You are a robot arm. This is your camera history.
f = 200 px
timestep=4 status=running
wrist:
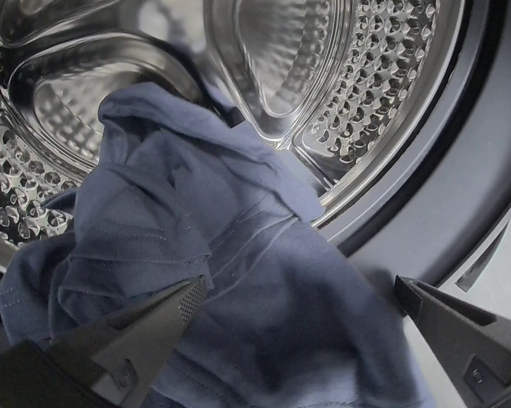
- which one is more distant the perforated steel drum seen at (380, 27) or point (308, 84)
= point (308, 84)
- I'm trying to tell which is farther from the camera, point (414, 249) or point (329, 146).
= point (329, 146)
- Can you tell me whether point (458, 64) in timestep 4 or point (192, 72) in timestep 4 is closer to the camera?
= point (458, 64) in timestep 4
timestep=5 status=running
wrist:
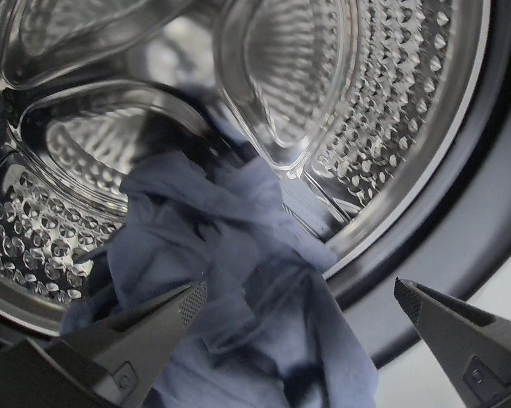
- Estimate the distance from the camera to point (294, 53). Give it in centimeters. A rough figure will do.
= 23
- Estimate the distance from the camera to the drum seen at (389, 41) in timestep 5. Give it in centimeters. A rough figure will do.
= 16
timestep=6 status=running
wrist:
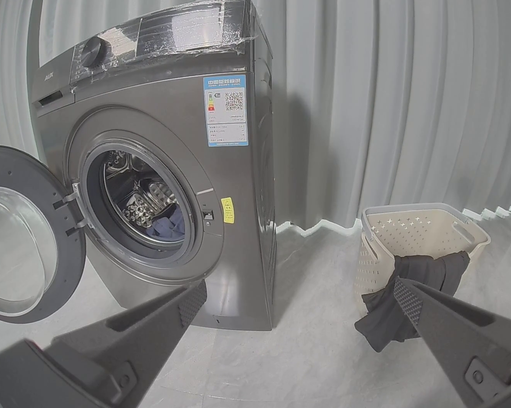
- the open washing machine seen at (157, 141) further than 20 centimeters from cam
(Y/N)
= Y
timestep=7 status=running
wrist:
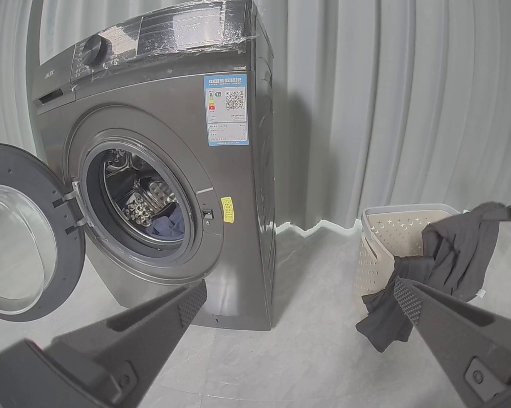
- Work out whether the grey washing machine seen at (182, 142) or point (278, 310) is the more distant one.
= point (278, 310)
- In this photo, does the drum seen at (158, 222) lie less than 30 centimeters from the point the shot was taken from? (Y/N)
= N
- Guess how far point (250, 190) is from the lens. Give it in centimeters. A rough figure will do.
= 36
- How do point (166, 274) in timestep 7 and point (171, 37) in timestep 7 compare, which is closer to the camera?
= point (171, 37) in timestep 7
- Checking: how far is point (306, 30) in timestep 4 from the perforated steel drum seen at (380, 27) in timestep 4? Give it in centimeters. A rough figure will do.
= 12
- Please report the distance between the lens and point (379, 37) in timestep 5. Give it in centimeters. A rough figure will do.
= 17
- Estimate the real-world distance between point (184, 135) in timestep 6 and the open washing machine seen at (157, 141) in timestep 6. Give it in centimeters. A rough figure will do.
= 6
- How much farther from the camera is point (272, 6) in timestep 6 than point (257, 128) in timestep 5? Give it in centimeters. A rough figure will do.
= 30
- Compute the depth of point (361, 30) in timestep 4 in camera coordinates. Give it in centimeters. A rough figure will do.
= 19
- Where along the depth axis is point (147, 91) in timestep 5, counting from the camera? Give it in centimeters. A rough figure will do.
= 20
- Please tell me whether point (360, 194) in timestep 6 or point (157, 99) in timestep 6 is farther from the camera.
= point (360, 194) in timestep 6
